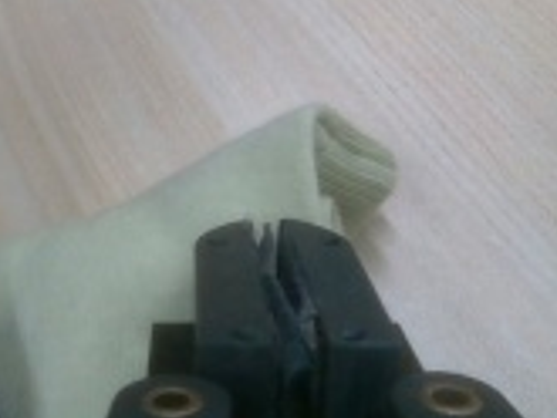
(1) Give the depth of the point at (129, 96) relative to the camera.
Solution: 16.4 cm.
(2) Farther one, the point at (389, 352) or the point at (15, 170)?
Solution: Looks like the point at (15, 170).
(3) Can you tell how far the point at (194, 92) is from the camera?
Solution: 16.3 cm, roughly.
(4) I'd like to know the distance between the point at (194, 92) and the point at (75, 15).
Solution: My estimate is 4.0 cm.
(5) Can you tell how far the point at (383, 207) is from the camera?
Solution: Somewhere near 14.6 cm.
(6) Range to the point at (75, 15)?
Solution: Looks like 17.7 cm.
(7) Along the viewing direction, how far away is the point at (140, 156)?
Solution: 15.5 cm, roughly.
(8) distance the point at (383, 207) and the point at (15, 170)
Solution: I'd say 7.9 cm.
